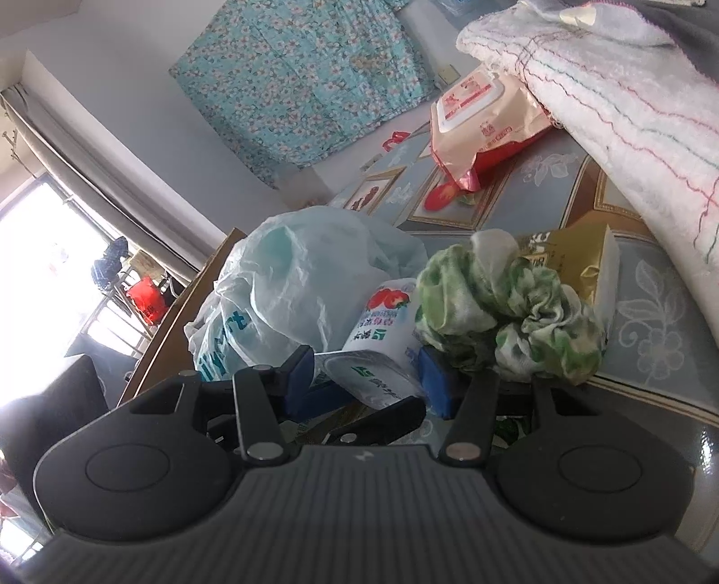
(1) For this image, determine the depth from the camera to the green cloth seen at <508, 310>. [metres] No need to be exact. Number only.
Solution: 0.11
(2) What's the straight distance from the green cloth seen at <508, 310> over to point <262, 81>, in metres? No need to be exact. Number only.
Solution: 1.98
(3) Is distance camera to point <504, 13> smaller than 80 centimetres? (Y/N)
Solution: Y
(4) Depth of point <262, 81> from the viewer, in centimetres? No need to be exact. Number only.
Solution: 163
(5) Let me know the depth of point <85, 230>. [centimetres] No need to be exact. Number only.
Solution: 226
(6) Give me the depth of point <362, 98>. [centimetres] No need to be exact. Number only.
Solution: 165
